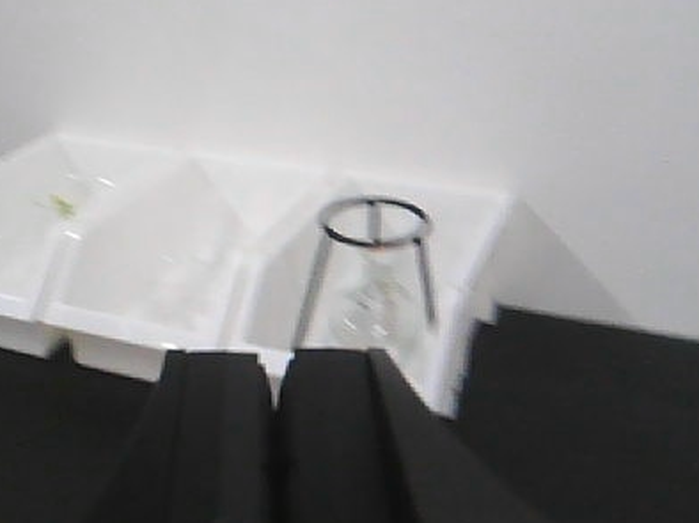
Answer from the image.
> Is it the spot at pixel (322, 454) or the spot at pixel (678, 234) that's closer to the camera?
the spot at pixel (322, 454)
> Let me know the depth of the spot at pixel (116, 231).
73.7 centimetres
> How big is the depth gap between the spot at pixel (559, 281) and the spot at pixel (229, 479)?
69.9 centimetres
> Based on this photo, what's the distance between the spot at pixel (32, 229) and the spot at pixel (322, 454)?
82.1 centimetres
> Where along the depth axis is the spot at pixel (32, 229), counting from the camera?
85.5 centimetres
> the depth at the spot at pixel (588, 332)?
78.3 centimetres
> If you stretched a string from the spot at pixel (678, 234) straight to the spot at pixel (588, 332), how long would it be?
11.2 centimetres
